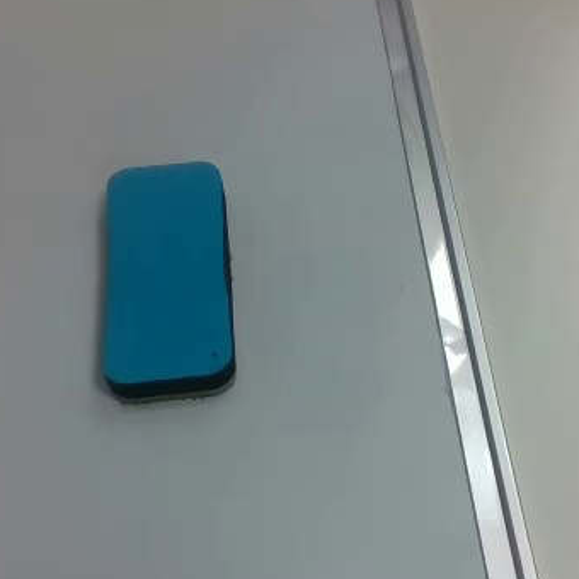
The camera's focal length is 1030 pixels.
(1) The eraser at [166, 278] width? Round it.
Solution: approx. 5 centimeters
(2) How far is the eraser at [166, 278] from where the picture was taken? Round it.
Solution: approx. 43 centimeters
